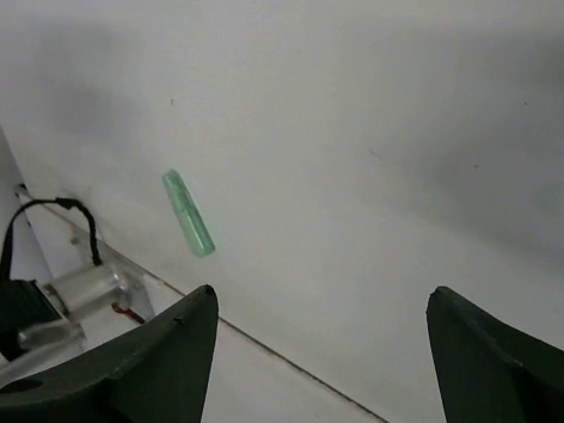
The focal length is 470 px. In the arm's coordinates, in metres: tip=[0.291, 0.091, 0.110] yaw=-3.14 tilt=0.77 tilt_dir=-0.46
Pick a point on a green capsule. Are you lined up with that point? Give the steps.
Green capsule: pixel (191, 221)
Going straight down, the gripper lands at: (491, 171)
Error right in the picture ~ -0.264 m
Error up in the picture ~ -0.124 m
Picture right, in the arm's axes = (cos(yaw), sin(yaw)) = (cos(-3.14), sin(-3.14)) = (-1.000, -0.002)
Picture up, in the arm's axes = (-sin(yaw), cos(yaw)) = (0.002, -1.000)
Move = error right * picture right + error up * picture up = -0.264 * (-1.000, -0.002) + (-0.124) * (0.002, -1.000) = (0.264, 0.125) m
New position = tip + move = (0.291, 0.091) + (0.264, 0.125) = (0.555, 0.216) m
Distance to move = sqrt(0.264**2 + 0.125**2) = 0.292 m
Lined up (within 0.02 m)? 0.292 >= 0.02, so no
